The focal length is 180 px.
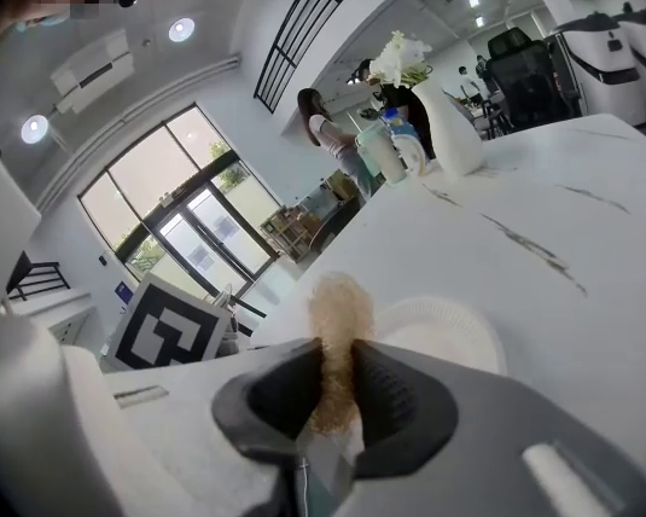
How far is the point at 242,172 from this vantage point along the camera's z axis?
3.813 metres

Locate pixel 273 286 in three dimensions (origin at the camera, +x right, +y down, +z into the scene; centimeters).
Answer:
(-86.4, 49.6, 313.3)

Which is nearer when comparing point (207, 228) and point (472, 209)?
point (472, 209)

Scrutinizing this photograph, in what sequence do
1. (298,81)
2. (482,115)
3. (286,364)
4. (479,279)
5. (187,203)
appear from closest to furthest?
(286,364) → (479,279) → (482,115) → (298,81) → (187,203)

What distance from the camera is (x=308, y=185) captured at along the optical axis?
4141mm

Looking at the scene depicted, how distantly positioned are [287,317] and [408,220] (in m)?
0.302

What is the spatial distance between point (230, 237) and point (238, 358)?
424.9cm

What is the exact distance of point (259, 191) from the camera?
3.987 meters

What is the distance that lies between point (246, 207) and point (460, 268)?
433.5 cm

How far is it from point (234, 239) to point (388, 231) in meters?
4.085

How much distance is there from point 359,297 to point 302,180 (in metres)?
4.427

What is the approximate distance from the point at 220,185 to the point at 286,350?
4545 millimetres

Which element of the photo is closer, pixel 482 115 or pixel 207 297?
pixel 482 115

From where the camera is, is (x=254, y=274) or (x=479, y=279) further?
(x=254, y=274)

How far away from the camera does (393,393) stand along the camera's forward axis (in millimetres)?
63

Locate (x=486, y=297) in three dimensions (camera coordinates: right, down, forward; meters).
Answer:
(0.148, 0.038, 0.128)

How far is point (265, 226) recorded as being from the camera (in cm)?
295.8

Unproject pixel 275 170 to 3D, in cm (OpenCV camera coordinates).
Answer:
(-110.1, -198.1, 385.2)

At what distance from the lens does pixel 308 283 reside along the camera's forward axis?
406 mm

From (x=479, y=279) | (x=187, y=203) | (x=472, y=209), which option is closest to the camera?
(x=479, y=279)

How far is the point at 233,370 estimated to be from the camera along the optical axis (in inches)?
2.64

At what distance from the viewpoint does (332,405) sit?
0.314 feet

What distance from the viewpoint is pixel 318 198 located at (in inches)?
153.46
